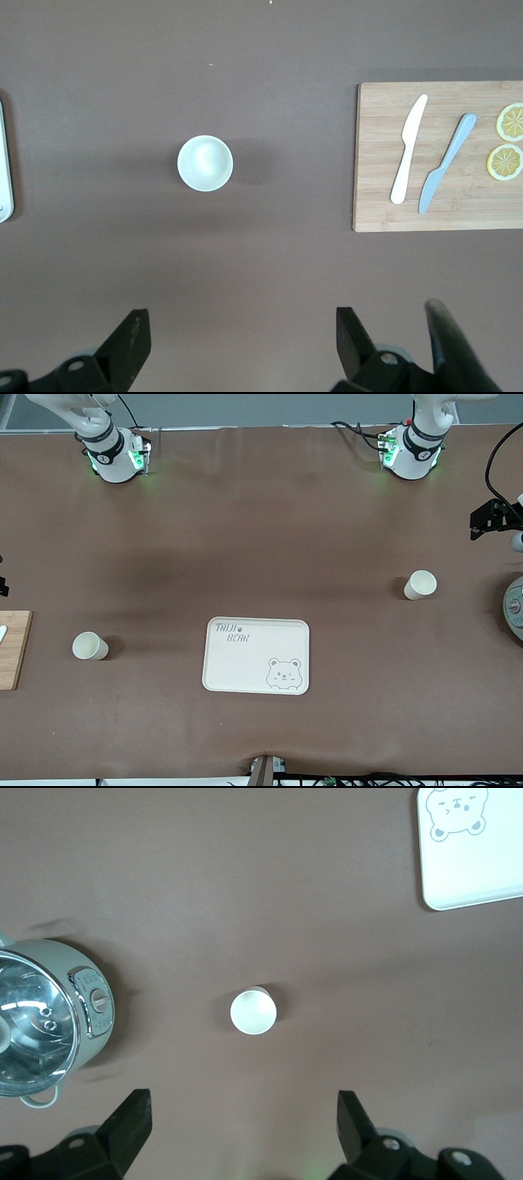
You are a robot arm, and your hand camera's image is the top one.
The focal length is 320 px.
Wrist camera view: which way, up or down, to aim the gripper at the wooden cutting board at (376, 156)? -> Up.
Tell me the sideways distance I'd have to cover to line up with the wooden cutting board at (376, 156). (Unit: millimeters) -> 192 millimetres right.
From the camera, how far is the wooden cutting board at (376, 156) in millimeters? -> Approximately 499 millimetres.
